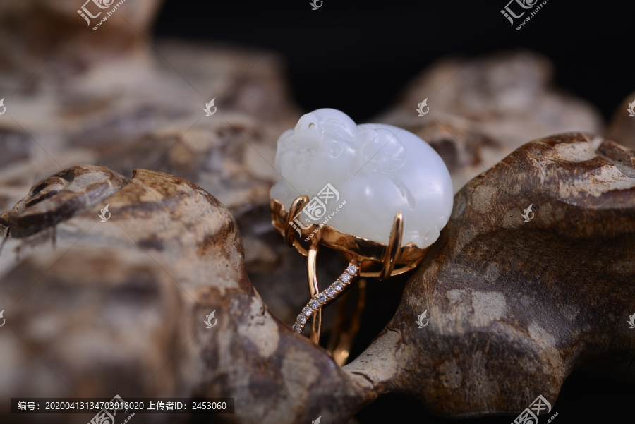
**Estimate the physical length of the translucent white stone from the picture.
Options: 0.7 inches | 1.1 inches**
0.7 inches

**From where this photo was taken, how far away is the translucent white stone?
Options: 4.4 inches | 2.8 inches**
2.8 inches

